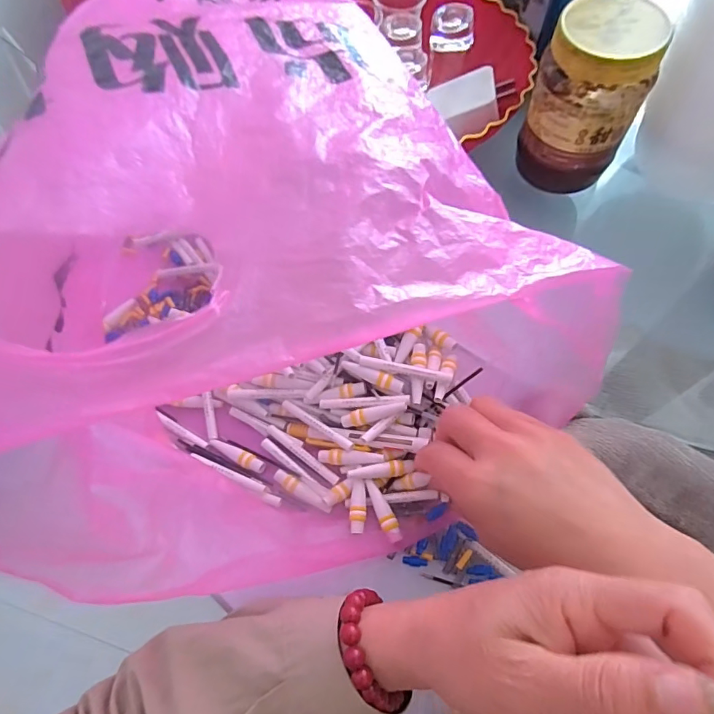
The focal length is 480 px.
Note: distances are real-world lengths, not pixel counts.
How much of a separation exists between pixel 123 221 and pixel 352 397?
19.2cm

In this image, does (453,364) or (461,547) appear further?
(453,364)

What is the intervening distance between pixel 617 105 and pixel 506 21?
0.16 m

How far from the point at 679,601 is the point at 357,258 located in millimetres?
154

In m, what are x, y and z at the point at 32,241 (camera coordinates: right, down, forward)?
(-0.102, -0.035, 0.155)

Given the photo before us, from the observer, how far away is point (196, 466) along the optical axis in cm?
29.3

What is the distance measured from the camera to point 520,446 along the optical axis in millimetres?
238

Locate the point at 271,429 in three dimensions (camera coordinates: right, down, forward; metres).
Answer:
(-0.062, 0.054, 0.336)

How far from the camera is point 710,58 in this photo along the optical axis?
338 mm

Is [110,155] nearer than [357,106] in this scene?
Yes

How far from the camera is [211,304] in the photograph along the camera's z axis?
0.528ft

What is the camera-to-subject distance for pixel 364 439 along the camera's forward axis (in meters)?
0.31

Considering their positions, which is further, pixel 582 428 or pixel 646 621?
pixel 582 428

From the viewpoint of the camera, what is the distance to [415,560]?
29.9cm

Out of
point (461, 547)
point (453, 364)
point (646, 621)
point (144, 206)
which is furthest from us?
point (453, 364)

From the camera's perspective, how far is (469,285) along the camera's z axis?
188mm

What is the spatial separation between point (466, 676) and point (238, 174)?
8.24 inches

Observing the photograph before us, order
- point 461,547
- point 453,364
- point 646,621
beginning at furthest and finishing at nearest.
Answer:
point 453,364 → point 461,547 → point 646,621

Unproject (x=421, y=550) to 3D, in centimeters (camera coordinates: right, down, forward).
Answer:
(4.2, 12.9, 30.0)

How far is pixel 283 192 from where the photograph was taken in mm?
188

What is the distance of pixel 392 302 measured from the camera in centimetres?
17.2

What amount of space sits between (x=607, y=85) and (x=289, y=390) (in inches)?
11.31

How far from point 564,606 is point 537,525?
0.194ft
